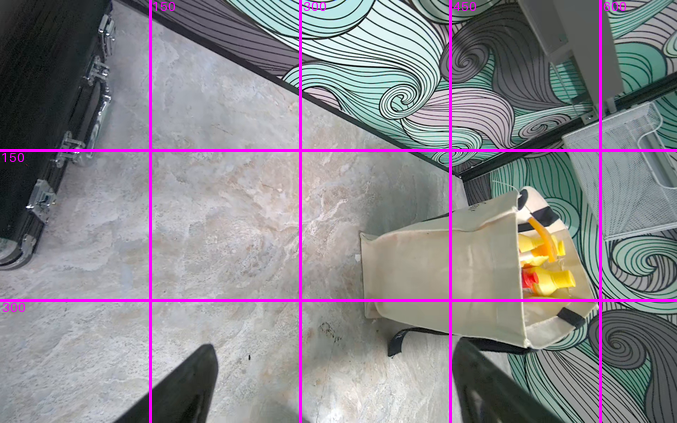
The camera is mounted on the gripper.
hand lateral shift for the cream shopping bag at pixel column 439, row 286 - right by 15 cm
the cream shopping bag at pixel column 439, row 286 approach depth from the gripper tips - 19 cm
